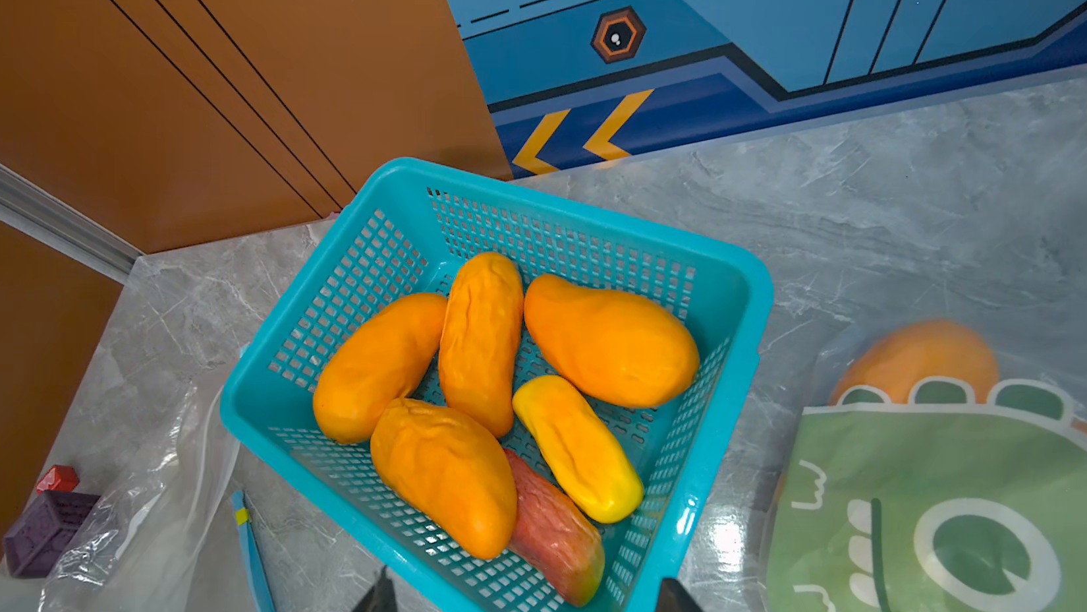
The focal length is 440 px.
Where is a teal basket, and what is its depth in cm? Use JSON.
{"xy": [428, 214], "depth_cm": 43.4}
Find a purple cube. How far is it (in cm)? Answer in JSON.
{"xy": [37, 541], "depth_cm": 41.9}
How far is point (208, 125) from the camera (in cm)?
48.0
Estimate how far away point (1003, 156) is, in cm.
37.0
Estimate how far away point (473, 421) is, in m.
0.31
